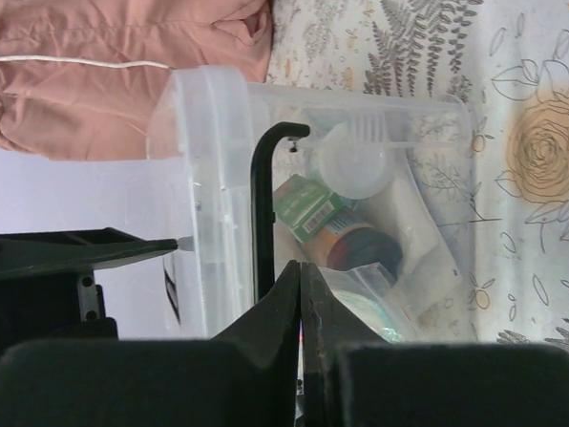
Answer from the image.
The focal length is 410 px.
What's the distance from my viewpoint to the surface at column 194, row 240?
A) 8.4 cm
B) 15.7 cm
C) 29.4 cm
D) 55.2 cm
B)

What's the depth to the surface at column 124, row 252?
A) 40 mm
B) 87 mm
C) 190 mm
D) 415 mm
C)

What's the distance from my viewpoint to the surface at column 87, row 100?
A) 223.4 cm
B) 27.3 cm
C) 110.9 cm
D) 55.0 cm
D)

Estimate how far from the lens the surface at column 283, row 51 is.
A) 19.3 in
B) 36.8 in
A)

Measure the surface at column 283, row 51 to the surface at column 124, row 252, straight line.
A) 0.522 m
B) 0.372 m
B)

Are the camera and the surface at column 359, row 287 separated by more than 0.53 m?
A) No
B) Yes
A)

